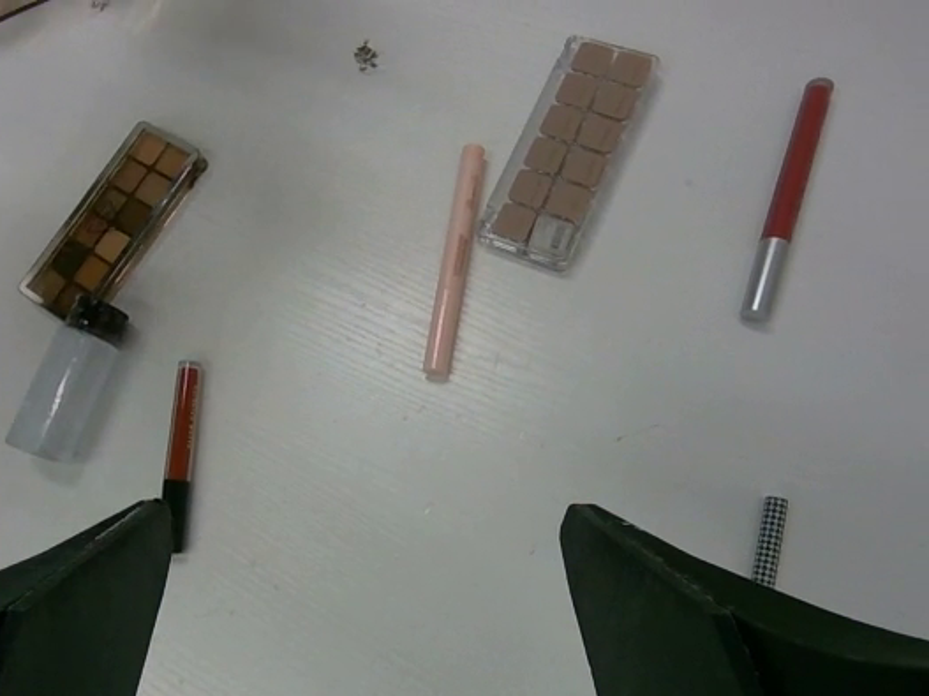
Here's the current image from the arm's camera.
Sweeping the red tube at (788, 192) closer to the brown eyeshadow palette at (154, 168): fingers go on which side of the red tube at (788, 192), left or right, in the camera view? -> right
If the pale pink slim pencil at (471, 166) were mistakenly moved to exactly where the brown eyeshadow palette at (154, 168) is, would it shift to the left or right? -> left
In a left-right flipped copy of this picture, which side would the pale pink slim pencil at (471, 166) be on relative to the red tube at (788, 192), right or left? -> right
